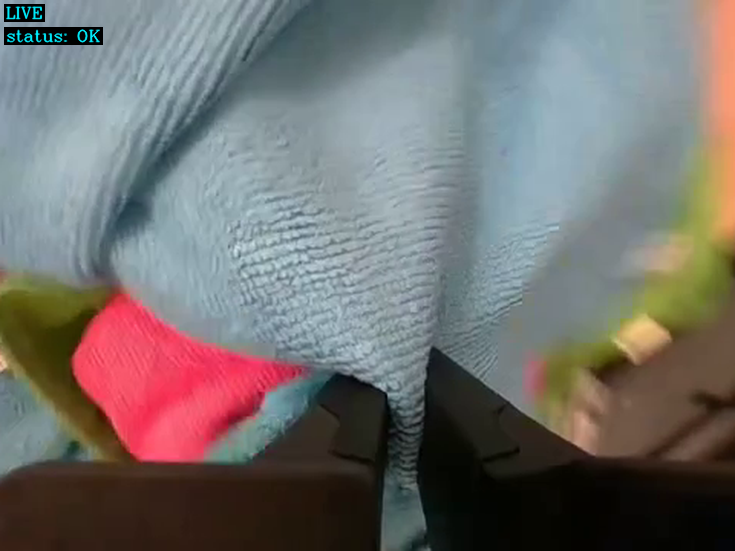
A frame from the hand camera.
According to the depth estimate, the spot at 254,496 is 34 mm from the camera.
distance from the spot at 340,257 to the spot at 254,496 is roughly 56 mm
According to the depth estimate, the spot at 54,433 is 197 mm from the camera.
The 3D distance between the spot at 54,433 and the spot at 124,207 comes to 147 mm.
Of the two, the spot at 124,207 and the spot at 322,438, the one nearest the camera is the spot at 322,438.
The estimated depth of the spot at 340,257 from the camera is 87 mm.
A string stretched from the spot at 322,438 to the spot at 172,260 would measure 54 mm.
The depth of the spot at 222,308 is 93 mm.
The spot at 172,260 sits 98 mm from the camera.
